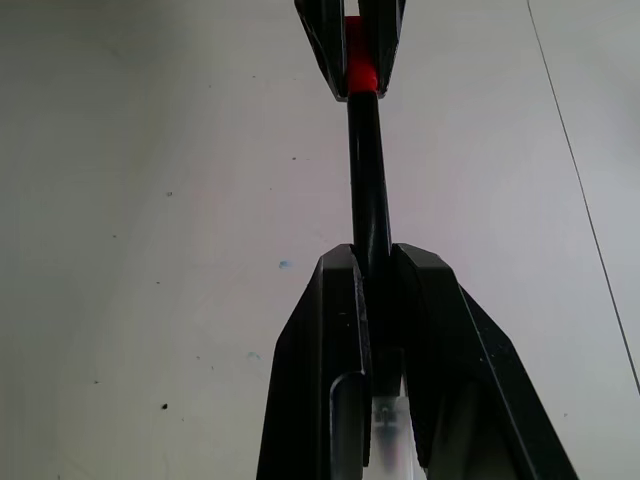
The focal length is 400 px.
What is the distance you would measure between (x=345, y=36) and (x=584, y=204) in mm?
231

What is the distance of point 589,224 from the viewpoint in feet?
0.840

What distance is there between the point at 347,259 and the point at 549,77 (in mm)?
330

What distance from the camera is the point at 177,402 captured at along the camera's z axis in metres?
0.141

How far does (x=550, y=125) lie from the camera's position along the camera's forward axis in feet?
0.952

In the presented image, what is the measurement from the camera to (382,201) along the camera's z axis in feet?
0.319

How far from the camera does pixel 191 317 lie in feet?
0.510

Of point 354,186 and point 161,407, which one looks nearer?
point 354,186

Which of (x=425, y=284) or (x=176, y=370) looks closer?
(x=425, y=284)

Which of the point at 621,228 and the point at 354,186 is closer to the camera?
the point at 354,186

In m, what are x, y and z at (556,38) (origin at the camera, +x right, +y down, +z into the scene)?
(0.218, -0.182, 0.352)

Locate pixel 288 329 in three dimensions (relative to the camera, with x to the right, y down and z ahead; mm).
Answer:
(-5, 16, 68)

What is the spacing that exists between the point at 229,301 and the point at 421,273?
0.347 feet

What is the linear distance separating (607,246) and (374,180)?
234 millimetres

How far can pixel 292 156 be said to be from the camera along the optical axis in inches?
7.88

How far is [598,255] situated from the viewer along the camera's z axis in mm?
246

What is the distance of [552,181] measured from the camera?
262 millimetres
